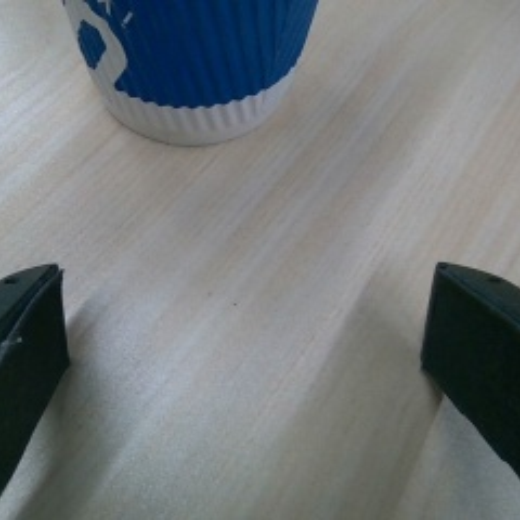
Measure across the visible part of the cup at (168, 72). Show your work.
Actual span ≈ 5.1 cm
Edge pixels: (89, 72), (293, 72)
Span in pixels = 293 − 89 = 204 px
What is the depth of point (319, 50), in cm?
14.8
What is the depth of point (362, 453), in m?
0.10
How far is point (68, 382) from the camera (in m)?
0.10
